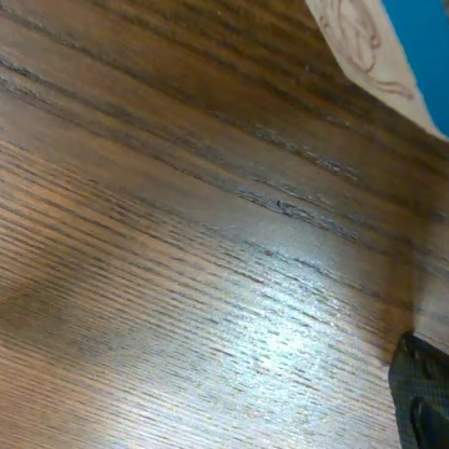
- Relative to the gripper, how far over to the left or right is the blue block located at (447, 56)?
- 0.026 m right
